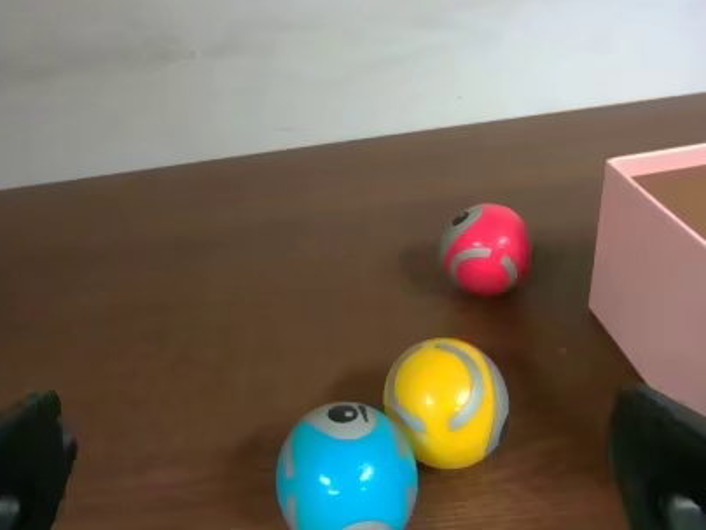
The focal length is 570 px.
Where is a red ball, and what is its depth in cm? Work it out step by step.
Position in the image: (484, 244)
Edges: (485, 203), (485, 294)
Span in pixels = 294 - 203 = 91 px
Actual span: about 5.7 cm
Distance = focal length * actual span / span in pixels = 570 * 5.7 / 91 = 35.7 cm
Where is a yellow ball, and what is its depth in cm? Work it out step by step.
Position in the image: (444, 383)
Edges: (413, 346), (485, 456)
Span in pixels = sqrt((485 - 413)^2 + (456 - 346)^2) = 131 px
Actual span: about 5.7 cm
Distance = focal length * actual span / span in pixels = 570 * 5.7 / 131 = 24.8 cm
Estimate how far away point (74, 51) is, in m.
0.56
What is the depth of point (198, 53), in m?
0.57
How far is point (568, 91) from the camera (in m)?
0.61
